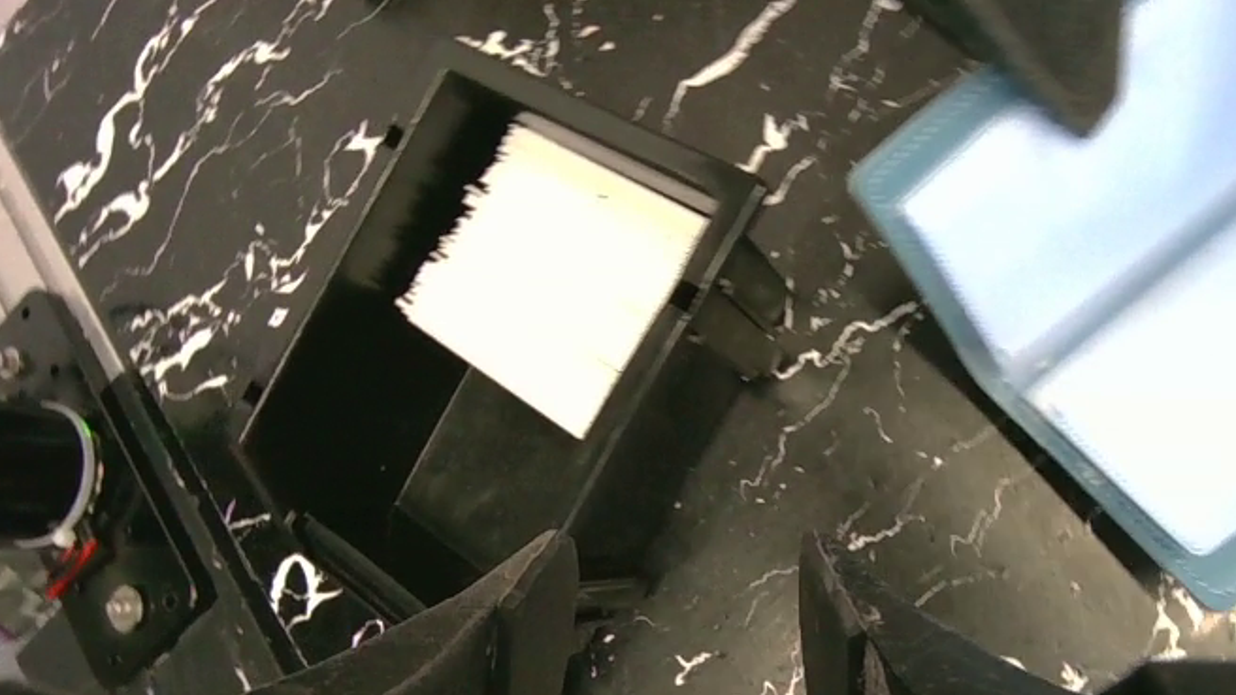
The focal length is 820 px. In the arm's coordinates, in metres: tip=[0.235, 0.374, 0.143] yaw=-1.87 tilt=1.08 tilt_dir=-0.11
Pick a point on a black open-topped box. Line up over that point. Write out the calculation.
Black open-topped box: at (415, 468)
Where the gripper would land: (824, 570)
Offset right in the picture ≈ -0.160 m
Offset up in the picture ≈ 0.042 m
Picture right, in the arm's axes = (cos(yaw), sin(yaw)) = (cos(-1.87), sin(-1.87)) = (-0.295, -0.956)
Picture up, in the arm's axes = (-sin(yaw), cos(yaw)) = (0.956, -0.295)
Move = offset right * picture right + offset up * picture up = -0.160 * (-0.295, -0.956) + 0.042 * (0.956, -0.295) = (0.087, 0.141) m
Target = tip + move = (0.235, 0.374) + (0.087, 0.141) = (0.322, 0.515) m
Distance to move = sqrt(0.087^2 + 0.141^2) = 0.166 m
Lined up to begin with (within 0.02 m)? 0.166 >= 0.02, so no
